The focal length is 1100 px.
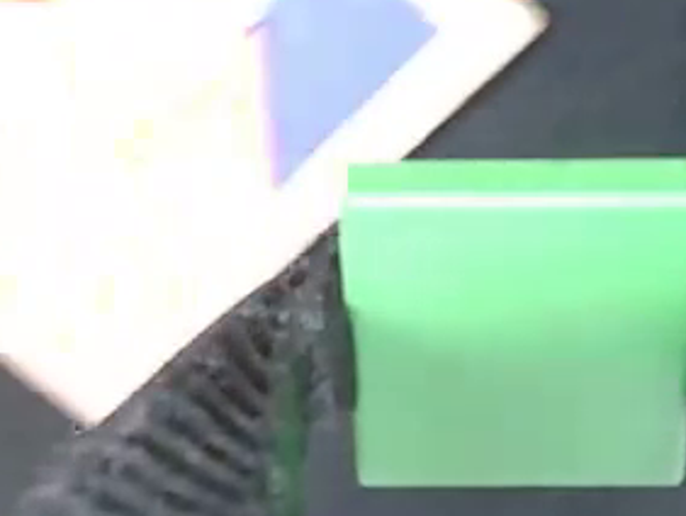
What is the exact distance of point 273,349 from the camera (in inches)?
4.50

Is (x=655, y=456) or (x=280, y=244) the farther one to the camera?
(x=280, y=244)

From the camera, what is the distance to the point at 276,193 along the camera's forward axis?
209mm

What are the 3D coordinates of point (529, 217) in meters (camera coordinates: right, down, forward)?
(0.020, -0.004, 0.117)

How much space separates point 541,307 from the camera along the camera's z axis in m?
0.123

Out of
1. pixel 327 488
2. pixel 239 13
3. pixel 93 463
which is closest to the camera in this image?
pixel 93 463

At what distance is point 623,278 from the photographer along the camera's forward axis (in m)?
0.120

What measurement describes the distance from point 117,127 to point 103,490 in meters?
0.124

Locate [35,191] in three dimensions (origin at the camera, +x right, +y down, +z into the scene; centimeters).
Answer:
(-5.7, -1.3, 21.8)

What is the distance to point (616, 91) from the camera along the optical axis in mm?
205

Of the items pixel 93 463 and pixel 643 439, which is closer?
pixel 93 463

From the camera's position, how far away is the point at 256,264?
0.216 metres

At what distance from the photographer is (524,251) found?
120mm

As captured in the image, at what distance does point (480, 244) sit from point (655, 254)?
1.9 centimetres

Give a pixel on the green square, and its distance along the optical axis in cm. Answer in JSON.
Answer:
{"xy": [524, 317], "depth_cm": 12.4}

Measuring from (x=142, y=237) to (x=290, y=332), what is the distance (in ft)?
0.354

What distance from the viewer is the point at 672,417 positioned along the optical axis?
13.0cm

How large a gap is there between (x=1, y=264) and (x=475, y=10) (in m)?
0.103
